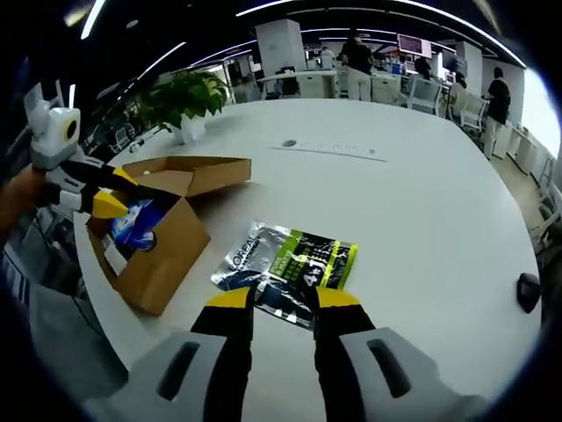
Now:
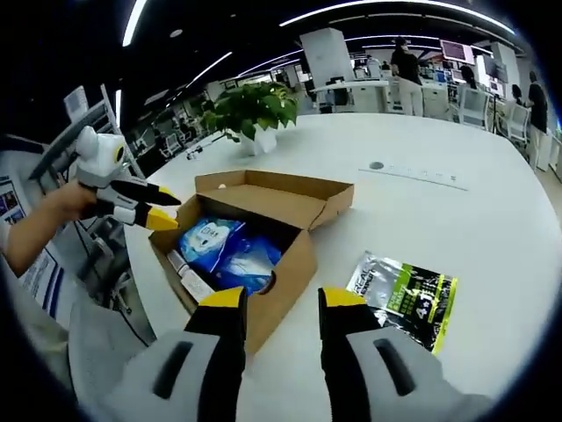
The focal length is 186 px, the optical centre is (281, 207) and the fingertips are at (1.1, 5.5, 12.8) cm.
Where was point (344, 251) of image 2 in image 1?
[238, 221]
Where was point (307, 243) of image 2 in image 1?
[188, 209]
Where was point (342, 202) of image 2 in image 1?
[230, 174]
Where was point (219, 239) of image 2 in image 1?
[135, 217]
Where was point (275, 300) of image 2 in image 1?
[162, 258]
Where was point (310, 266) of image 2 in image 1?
[197, 233]
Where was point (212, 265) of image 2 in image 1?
[126, 238]
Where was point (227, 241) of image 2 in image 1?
[137, 217]
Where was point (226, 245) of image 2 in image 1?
[137, 220]
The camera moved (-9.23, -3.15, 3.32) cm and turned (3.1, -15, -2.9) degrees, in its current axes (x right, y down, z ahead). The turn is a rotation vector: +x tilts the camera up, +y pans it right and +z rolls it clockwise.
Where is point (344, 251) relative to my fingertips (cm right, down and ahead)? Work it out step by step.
Same point in image 1: (238, 221)
Lens distortion: too large to triangulate
Estimated depth: about 26.9 cm
Right of the camera: about 9.7 cm
Down from the camera: about 6.8 cm
From the fingertips = (right, down, depth) - fingertips = (9.7, 6.8, 26.9) - (1.1, 5.5, 12.8) = (8.6, 1.3, 14.1) cm
If I closed now, would that point be between the fingertips? no
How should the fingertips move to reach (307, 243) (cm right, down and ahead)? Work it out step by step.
Same point in image 1: (188, 209)
Lens distortion: too large to triangulate
Estimated depth: about 21.4 cm
Right of the camera = (x - centre x) * depth / focal length = (307 - 281) * 21.4 / 186 = 3.0 cm
Down from the camera = (y - centre y) * depth / focal length = (243 - 207) * 21.4 / 186 = 4.1 cm
From the fingertips = (right, down, depth) - fingertips = (3.0, 4.1, 21.4) - (1.1, 5.5, 12.8) = (1.9, -1.4, 8.6) cm
If I closed now, would that point be between the fingertips? no
